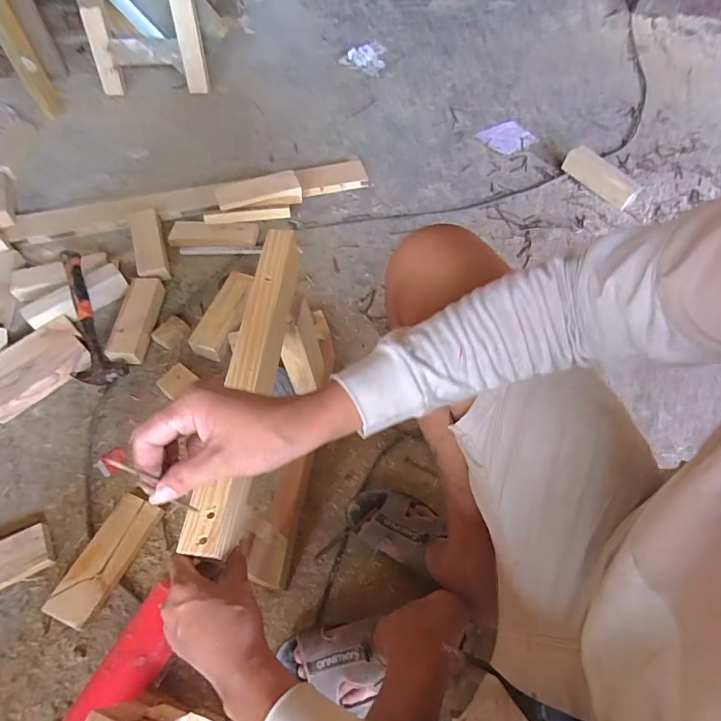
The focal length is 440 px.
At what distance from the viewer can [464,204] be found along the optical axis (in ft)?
3.826

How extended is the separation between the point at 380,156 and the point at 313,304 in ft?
1.742

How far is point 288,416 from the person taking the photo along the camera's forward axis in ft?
1.054

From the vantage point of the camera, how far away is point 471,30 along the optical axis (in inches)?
67.44

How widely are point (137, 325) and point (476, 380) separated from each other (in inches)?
29.65

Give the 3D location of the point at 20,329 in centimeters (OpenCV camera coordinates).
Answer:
(-71.9, -5.8, 95.4)

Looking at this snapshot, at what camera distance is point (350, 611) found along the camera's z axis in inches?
24.59

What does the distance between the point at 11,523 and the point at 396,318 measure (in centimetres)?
70.8

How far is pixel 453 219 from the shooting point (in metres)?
1.128

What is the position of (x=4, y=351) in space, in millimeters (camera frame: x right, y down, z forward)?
(-684, -12, 862)

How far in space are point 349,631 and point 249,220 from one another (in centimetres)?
88.5

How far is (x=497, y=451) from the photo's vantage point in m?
0.433

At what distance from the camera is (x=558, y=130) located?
1.359 metres

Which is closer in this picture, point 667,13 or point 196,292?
point 196,292

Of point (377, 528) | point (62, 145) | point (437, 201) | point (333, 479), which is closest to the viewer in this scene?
point (377, 528)

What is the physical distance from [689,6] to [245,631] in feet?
7.431

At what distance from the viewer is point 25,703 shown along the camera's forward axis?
0.558 meters

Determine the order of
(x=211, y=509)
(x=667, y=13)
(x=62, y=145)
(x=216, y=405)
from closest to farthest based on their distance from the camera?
(x=216, y=405)
(x=211, y=509)
(x=62, y=145)
(x=667, y=13)

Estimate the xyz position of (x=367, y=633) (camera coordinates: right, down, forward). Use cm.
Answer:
(1.0, 36.2, 54.6)

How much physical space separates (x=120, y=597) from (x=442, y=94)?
1573 mm

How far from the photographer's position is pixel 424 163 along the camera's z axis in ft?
4.167

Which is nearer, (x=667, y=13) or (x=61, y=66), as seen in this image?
(x=61, y=66)

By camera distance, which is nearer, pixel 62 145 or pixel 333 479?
pixel 333 479
